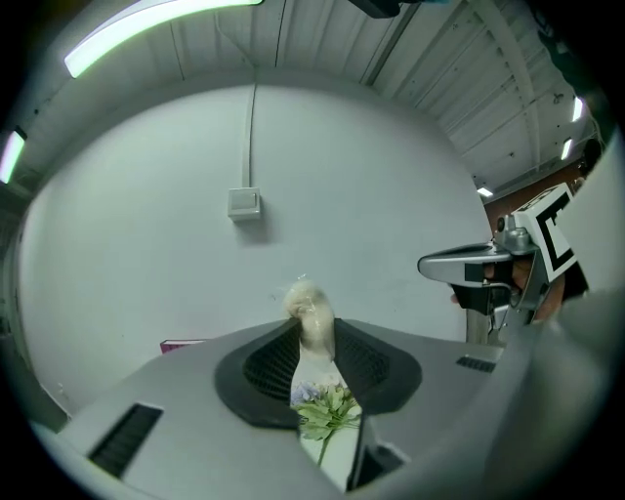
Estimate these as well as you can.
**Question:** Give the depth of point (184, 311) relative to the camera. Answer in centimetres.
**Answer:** 31.1 centimetres.

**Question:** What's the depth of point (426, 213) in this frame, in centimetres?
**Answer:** 58.7 centimetres.

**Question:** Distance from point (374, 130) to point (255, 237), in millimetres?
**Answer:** 821 millimetres.

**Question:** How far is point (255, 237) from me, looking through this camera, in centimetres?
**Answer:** 39.6 centimetres.

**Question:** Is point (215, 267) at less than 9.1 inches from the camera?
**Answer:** No.

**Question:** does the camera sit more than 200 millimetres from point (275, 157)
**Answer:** Yes.

